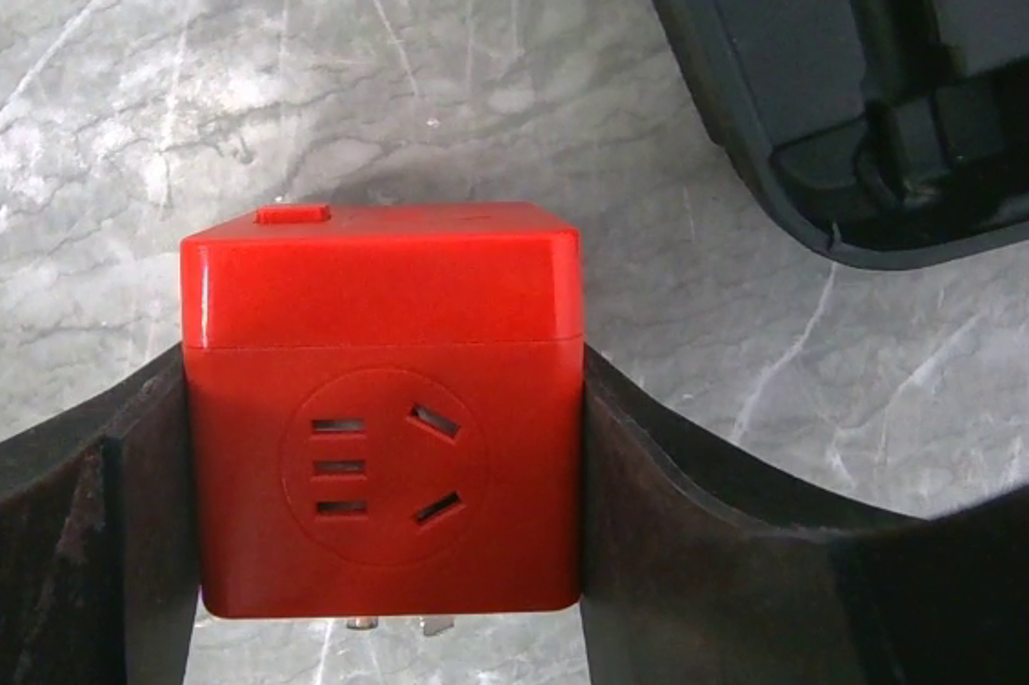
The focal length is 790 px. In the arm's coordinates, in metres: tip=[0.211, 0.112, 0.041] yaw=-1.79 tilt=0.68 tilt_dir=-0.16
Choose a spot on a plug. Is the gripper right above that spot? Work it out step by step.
Plug: pixel (382, 298)
Spot straight below the gripper: (396, 351)
Gap right in the image ≈ 0.002 m
Gap up in the image ≈ 0.020 m
Image right, in the arm's axes = (cos(yaw), sin(yaw)) = (cos(-1.79), sin(-1.79)) = (-0.217, -0.976)
Image up, in the arm's axes = (-sin(yaw), cos(yaw)) = (0.976, -0.217)
Move = gap right × image right + gap up × image up = 0.002 × (-0.217, -0.976) + 0.020 × (0.976, -0.217) = (0.019, -0.006) m
New position = tip + move = (0.211, 0.112) + (0.019, -0.006) = (0.230, 0.106) m
Distance to move = √(0.019² + (-0.006)²) = 0.01992 m
Lined up (within 0.02 m)? 0.01992 < 0.02, so yes
